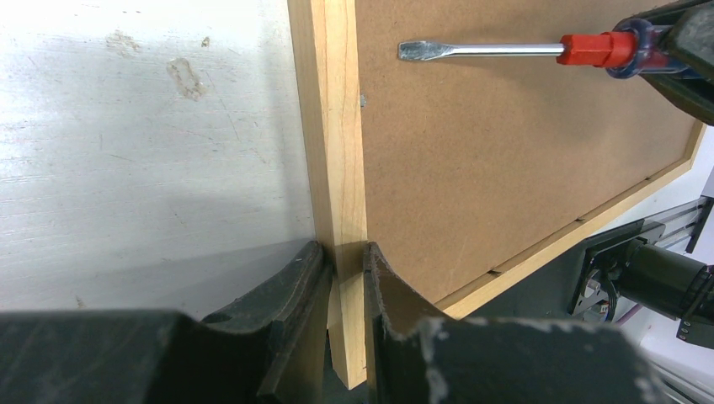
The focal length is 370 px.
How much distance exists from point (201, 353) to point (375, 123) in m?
0.115

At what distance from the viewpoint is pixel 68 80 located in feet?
0.291

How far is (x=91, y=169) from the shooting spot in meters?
0.098

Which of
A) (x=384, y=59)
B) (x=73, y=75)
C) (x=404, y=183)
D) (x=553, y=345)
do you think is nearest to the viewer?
(x=553, y=345)

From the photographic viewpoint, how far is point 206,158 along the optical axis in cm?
11.4

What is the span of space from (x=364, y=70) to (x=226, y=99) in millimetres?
49

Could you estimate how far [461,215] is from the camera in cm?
19.3

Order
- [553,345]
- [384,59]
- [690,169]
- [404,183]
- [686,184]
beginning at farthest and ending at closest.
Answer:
[686,184], [690,169], [404,183], [384,59], [553,345]

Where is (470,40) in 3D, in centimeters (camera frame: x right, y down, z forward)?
(4.9, -7.0, 15.3)

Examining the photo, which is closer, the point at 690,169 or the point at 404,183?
the point at 404,183

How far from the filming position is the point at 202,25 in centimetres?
10.1

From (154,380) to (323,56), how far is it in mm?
100

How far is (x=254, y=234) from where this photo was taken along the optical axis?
0.132 m

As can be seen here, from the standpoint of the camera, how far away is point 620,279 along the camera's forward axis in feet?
1.224

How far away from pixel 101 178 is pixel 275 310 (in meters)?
0.065

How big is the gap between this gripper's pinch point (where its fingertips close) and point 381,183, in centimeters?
3.1

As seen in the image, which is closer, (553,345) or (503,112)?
(553,345)

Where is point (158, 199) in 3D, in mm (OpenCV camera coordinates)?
(-60, -2, 110)

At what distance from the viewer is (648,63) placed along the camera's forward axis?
0.137 m

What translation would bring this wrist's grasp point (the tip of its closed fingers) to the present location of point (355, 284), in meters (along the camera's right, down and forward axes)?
(0.005, 0.015, 0.000)

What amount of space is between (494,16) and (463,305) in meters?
0.151

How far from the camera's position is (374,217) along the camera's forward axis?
157 millimetres

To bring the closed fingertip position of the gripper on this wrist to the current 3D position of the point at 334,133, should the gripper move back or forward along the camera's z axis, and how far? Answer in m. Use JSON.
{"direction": "back", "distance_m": 0.029}

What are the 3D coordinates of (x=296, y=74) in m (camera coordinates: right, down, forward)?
(-0.019, -0.044, 0.120)

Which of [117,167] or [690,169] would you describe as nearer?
[117,167]

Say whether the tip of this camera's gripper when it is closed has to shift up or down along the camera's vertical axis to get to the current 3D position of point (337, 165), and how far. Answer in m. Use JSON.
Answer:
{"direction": "up", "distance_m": 0.031}

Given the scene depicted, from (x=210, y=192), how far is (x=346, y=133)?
4.9 cm
